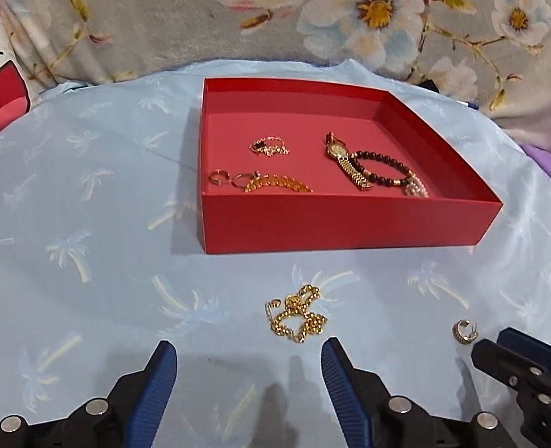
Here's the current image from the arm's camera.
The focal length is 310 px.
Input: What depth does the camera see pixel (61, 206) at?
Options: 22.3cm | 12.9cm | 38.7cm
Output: 22.3cm
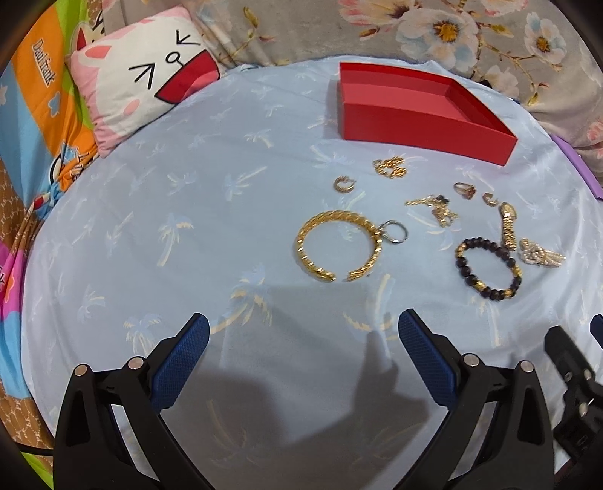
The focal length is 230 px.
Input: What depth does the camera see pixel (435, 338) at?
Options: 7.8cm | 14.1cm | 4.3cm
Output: 7.8cm
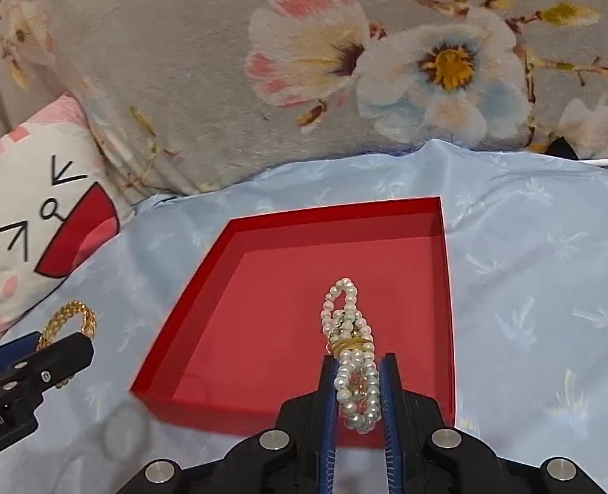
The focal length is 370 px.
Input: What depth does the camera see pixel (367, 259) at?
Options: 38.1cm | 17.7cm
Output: 38.1cm
